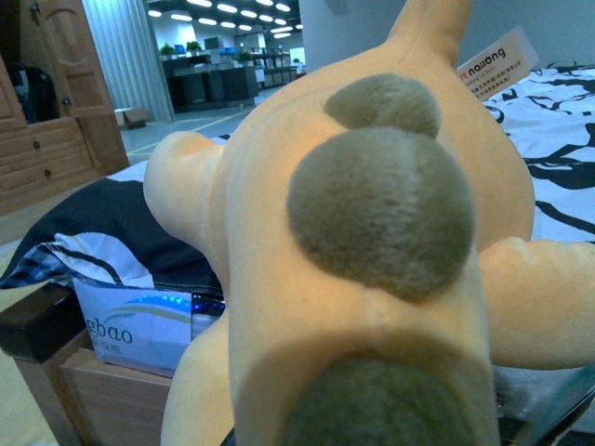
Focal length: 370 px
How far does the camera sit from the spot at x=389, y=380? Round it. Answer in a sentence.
That's 3 inches.
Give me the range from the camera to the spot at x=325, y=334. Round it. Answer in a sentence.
Its depth is about 3 inches.
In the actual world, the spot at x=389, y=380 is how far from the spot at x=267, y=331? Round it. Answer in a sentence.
I'd say 1 inch.
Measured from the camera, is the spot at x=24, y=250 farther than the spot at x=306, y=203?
Yep
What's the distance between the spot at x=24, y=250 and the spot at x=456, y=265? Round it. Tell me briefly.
Somewhere around 16 inches.
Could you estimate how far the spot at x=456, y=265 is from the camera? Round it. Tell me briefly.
3 inches.
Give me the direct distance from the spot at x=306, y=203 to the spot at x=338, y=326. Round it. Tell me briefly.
roughly 1 inch
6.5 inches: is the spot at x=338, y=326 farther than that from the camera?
Nope
